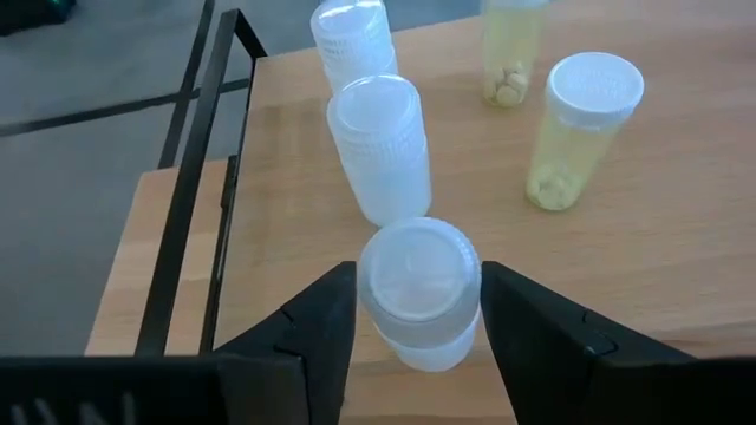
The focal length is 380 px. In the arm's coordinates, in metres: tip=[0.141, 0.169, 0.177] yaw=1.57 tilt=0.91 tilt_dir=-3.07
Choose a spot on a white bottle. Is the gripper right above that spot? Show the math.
White bottle: pixel (417, 289)
Spot straight below the gripper: (416, 282)
Offset right in the picture ~ 0.000 m
Offset up in the picture ~ -0.009 m
Picture right, in the arm's axes = (cos(yaw), sin(yaw)) = (cos(1.57), sin(1.57)) = (0.001, 1.000)
Picture up, in the arm's axes = (-sin(yaw), cos(yaw)) = (-1.000, 0.001)
Move = offset right * picture right + offset up * picture up = 0.000 * (0.001, 1.000) + (-0.009) * (-1.000, 0.001) = (0.009, 0.000) m
Goal = tip + move = (0.141, 0.169) + (0.009, 0.000) = (0.150, 0.169) m
Length of the move = sqrt(0.009**2 + 0.000**2) = 0.009 m
Lined up (within 0.02 m)? 0.009 < 0.02, so yes
